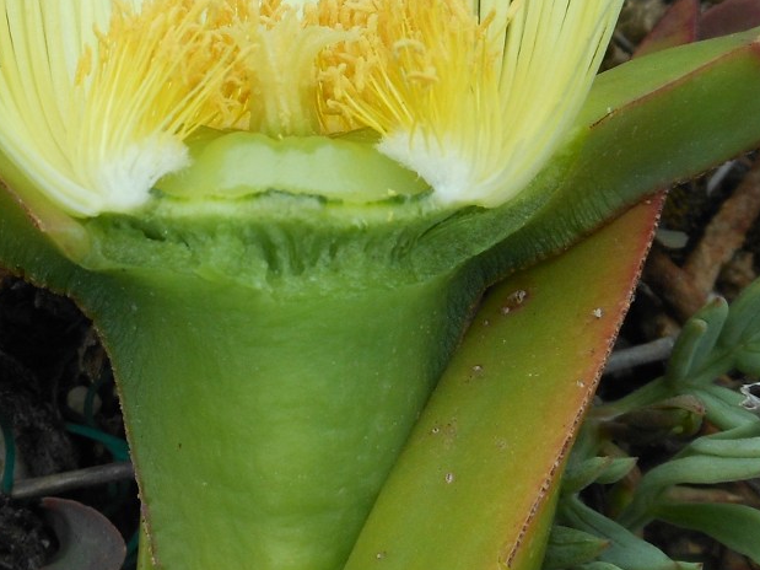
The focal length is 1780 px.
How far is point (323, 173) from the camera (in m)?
0.135
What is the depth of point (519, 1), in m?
0.141
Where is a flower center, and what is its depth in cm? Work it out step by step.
Location: (300, 69)
Endpoints: (76, 73), (497, 63)
Apparent size = √((497 - 76)² + (73 - 63)²) = 421 px
Physical size ≈ 3.3 cm
Depth = focal length · physical size / apparent size = 1780 · 3.3 / 421 = 14.0 cm
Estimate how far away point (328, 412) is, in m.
0.133
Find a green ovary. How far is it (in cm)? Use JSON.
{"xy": [253, 457], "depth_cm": 13.3}
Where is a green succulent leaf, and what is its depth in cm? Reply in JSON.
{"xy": [748, 537], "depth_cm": 14.8}
